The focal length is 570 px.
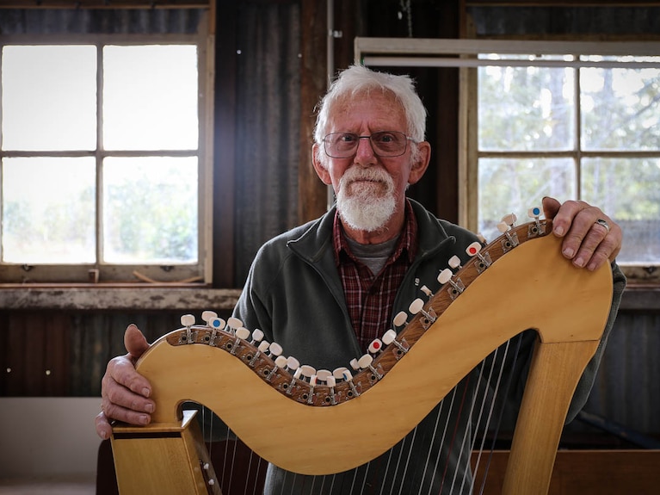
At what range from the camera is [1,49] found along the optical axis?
3674 millimetres

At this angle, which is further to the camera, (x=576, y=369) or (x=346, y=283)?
(x=346, y=283)

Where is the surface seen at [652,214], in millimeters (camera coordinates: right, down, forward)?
(2030, -206, 3543)

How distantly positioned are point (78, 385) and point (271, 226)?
1.54 metres

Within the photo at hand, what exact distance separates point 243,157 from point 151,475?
8.89ft

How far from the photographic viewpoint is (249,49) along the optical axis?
3.54 m

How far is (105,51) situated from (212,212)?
1.24 metres

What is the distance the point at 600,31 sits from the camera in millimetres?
3488

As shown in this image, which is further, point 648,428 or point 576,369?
point 648,428

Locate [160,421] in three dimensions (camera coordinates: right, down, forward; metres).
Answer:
(-0.31, 0.31, 1.04)

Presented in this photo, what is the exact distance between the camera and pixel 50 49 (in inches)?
144

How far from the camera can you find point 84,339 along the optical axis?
11.8 feet

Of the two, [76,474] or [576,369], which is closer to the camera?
[576,369]

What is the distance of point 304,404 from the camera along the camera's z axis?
0.99 metres

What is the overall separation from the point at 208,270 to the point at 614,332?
2.54m

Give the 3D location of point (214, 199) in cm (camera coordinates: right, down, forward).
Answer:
(-71, -30, 354)

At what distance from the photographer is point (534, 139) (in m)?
3.53

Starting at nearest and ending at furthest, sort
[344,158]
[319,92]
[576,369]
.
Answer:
[576,369] → [344,158] → [319,92]

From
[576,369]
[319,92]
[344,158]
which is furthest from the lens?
[319,92]

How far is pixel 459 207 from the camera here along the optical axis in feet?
11.4

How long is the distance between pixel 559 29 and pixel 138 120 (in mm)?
2688

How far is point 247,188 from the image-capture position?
3.57 m

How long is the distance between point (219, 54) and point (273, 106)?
0.45 meters
